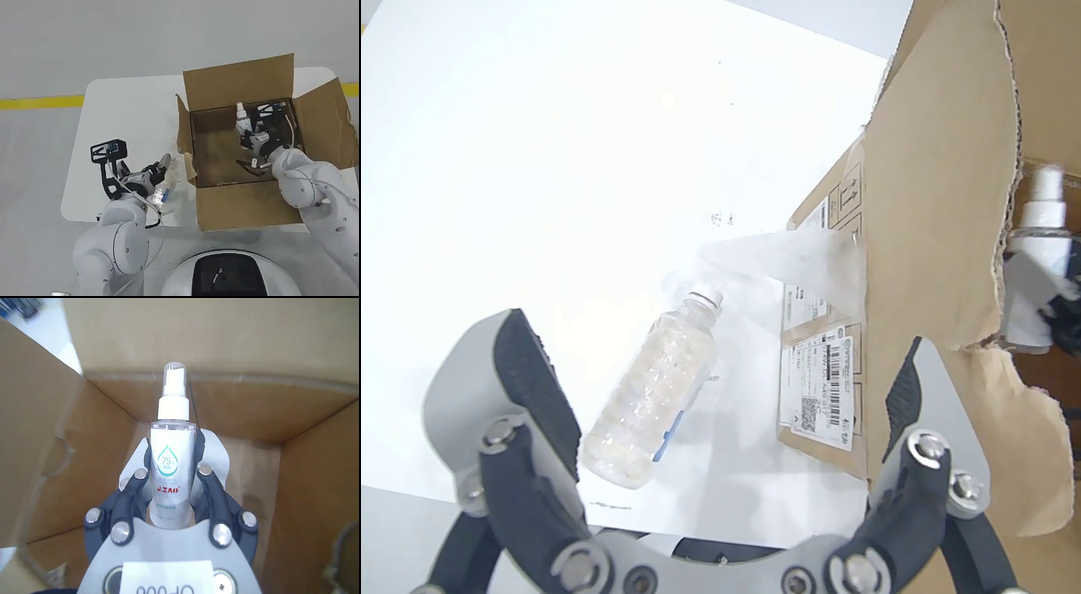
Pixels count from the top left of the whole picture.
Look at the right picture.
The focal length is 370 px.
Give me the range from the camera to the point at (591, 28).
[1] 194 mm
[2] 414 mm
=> 2
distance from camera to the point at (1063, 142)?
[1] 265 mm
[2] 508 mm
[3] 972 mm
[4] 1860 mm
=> 1
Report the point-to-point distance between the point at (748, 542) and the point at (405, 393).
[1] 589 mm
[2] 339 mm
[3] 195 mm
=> 2
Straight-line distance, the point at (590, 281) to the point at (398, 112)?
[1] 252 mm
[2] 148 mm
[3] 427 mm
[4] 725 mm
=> 1
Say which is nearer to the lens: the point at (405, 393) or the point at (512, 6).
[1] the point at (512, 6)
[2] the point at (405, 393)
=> 2
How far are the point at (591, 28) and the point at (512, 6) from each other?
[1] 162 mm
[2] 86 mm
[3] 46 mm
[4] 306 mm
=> 2
